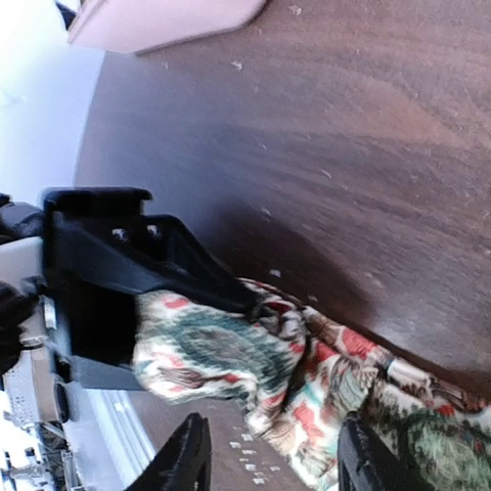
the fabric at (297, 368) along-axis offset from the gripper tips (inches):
1.1
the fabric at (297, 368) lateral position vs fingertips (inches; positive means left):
-0.4
